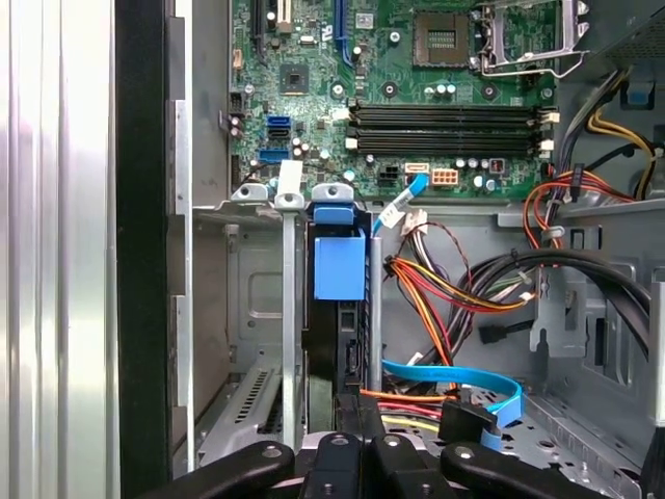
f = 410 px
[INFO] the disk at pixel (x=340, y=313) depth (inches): 7.0
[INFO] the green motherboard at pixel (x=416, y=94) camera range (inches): 12.1
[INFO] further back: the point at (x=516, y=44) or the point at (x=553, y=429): point at (x=516, y=44)
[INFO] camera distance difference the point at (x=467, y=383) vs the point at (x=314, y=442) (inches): 3.5
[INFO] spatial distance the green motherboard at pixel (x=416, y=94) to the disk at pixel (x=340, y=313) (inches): 8.0
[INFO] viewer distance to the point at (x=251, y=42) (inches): 12.0
